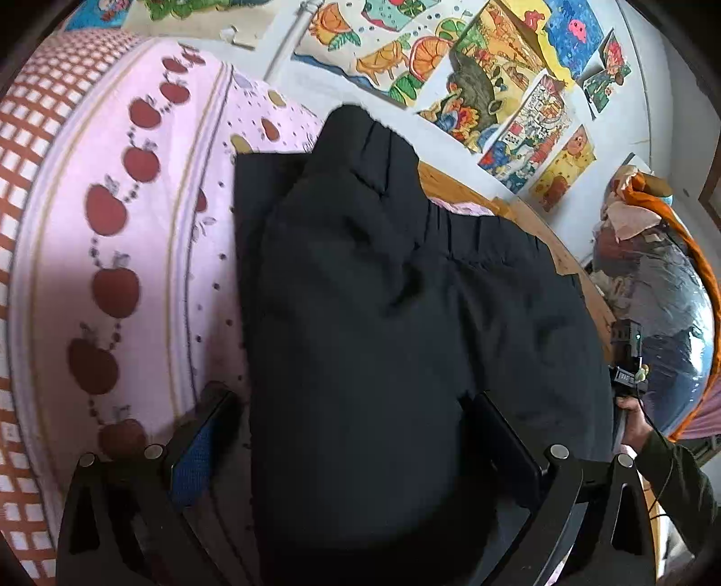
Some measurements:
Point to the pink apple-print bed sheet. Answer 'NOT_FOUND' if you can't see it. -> (149, 271)
